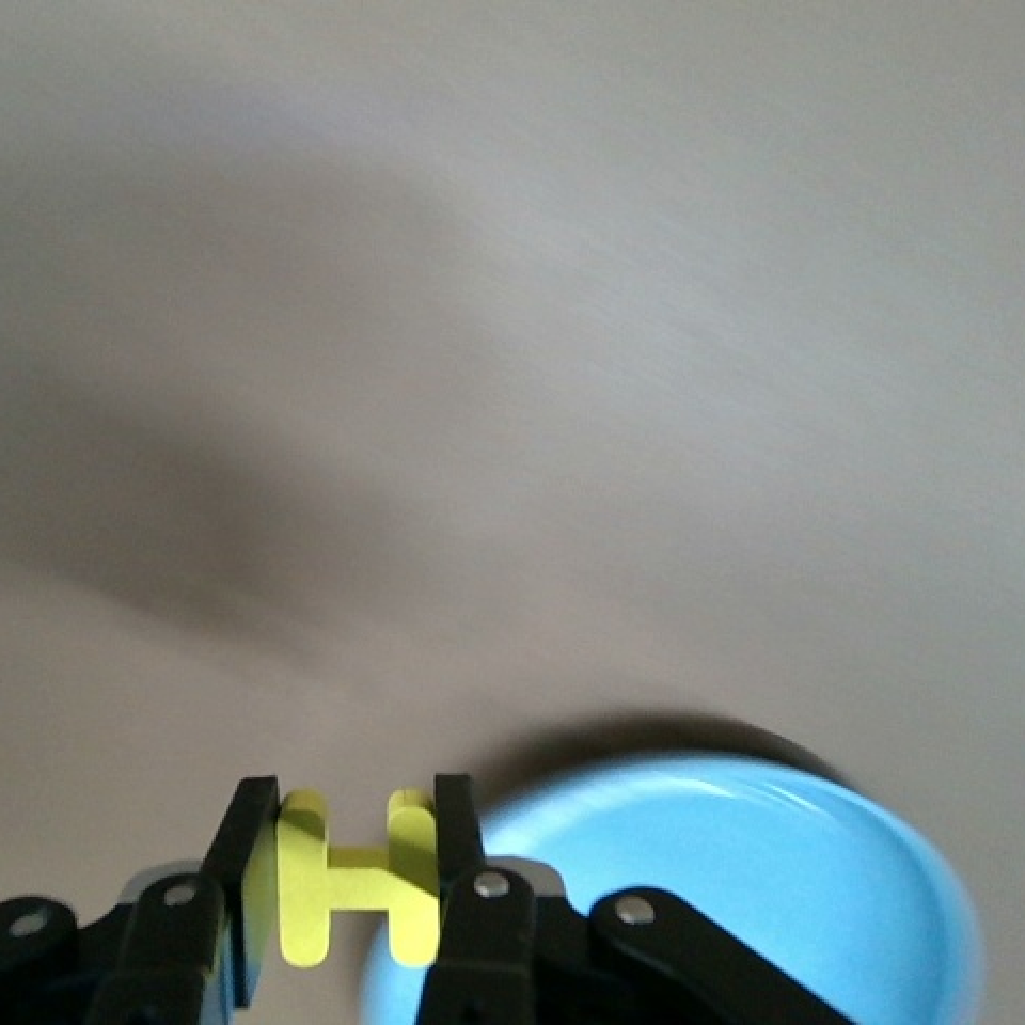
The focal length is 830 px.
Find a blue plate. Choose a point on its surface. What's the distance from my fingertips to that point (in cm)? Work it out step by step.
Where the fingertips would meet: at (356, 816), depth ≈ 16.4 cm
Blue plate: at (797, 863), depth ≈ 27.6 cm
Forward = object depth − fingertip depth = 27.6 − 16.4 = 11.2 cm
Right of the fingertips ≈ 14.1 cm
Down from the fingertips ≈ 5.7 cm
Distance = √(forward² + right² + down²) = √(11.2² + 14.1² + 5.7²) = 18.9 cm
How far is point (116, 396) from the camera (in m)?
0.225
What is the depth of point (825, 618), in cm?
25.2
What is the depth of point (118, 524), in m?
0.236
